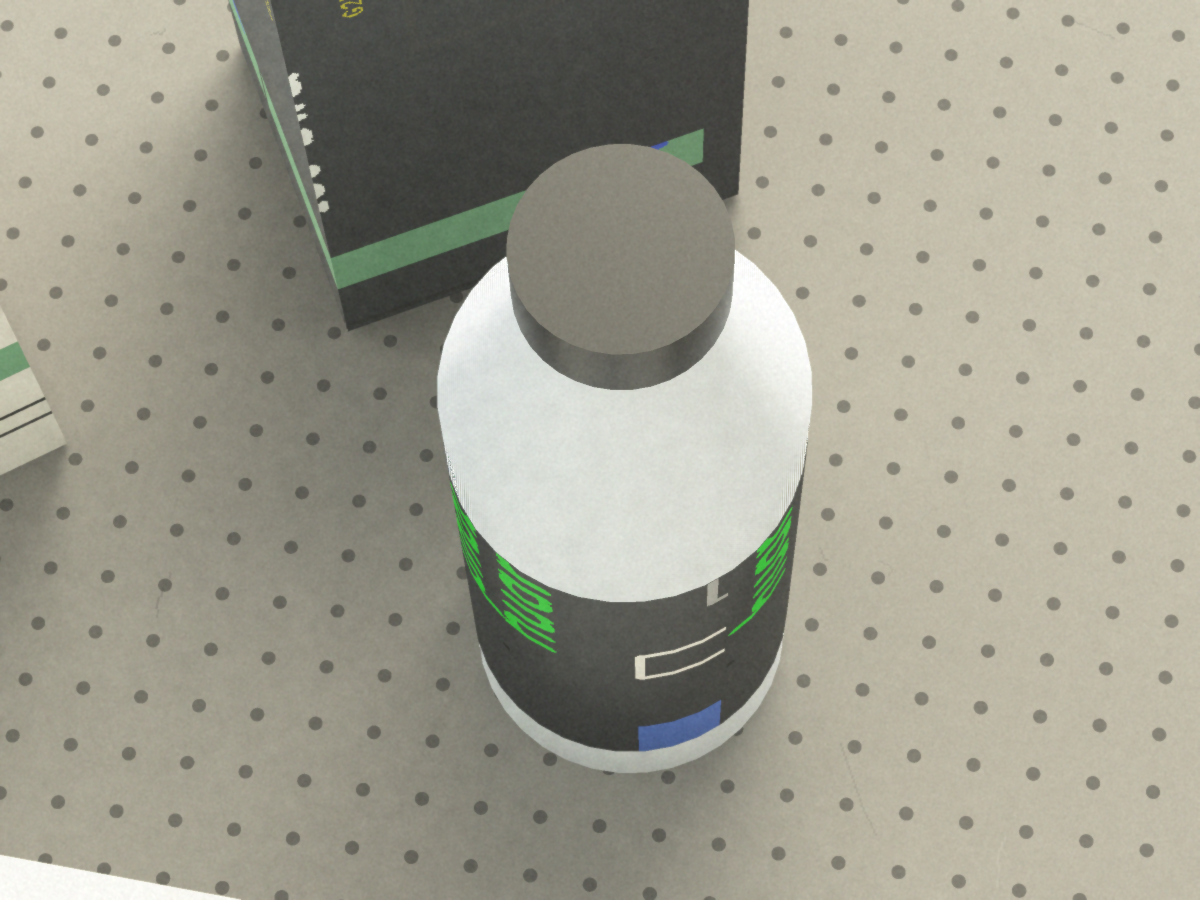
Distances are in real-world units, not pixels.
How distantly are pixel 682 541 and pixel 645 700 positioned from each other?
74 mm

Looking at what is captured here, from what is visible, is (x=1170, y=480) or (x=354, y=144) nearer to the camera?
(x=354, y=144)

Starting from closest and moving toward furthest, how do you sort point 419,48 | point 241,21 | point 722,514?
point 722,514, point 419,48, point 241,21

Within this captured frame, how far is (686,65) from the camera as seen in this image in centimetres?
56.7

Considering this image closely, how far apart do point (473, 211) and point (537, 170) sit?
0.014 meters

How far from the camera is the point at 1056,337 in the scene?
24.25 inches

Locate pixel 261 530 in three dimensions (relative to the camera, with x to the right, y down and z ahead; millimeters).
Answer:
(-61, 15, 606)

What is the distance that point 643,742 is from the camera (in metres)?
0.570

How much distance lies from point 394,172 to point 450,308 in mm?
61

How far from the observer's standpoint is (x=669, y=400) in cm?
45.5

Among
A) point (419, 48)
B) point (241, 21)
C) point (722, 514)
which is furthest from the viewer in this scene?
point (241, 21)

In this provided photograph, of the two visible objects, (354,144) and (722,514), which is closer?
(722,514)

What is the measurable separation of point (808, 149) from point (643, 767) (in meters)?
0.124

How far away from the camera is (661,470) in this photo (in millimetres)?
464

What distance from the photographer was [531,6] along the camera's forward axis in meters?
0.527

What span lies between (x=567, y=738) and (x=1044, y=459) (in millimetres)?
104

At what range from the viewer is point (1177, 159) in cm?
62.8

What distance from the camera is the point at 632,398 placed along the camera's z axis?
1.486 ft

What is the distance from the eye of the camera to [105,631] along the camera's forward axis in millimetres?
600

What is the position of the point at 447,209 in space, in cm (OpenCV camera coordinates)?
(-2.7, -4.2, 58.5)

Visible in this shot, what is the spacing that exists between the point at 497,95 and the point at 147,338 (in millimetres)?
102

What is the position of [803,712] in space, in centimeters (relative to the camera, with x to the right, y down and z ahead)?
(3.6, 4.6, 59.3)
